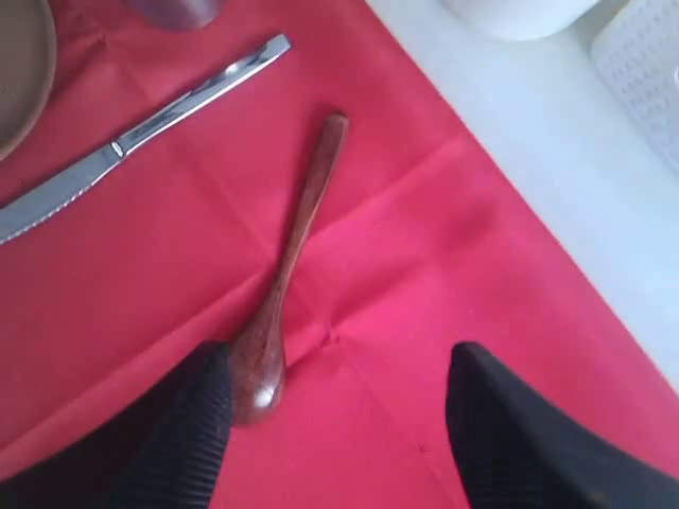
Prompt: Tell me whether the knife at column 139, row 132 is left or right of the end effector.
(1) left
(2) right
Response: 1

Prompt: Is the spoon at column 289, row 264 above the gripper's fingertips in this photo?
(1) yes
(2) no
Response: 1

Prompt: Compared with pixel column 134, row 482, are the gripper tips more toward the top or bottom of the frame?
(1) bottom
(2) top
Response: 2

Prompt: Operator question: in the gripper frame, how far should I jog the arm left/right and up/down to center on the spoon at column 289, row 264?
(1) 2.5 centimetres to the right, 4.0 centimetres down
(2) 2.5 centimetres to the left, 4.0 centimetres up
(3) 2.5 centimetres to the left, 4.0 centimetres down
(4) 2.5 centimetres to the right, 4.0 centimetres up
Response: 3

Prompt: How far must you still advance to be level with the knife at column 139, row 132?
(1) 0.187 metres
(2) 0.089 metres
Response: 1

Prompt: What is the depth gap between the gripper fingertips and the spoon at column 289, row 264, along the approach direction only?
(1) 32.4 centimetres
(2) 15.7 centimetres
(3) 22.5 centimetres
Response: 2

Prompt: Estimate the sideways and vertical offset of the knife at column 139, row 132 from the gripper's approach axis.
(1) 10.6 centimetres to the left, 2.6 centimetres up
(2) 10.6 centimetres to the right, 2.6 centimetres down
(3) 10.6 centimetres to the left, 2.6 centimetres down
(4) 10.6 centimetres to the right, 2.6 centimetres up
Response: 1

